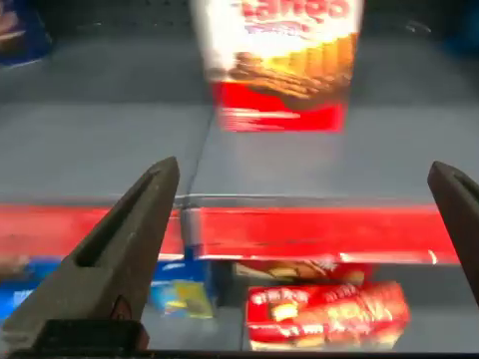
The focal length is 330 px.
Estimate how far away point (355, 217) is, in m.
0.225
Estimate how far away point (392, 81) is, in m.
0.360
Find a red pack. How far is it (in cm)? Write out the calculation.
Pixel: (329, 309)
Endpoints: (246, 317), (409, 314)
Apparent size = √((409 − 246)² + (317 − 314)²) = 163 px
True size ≈ 24.0 cm
Depth = focal length × true size / apparent size = 330 × 24.0 / 163 = 48.6 cm
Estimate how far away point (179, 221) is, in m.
0.233
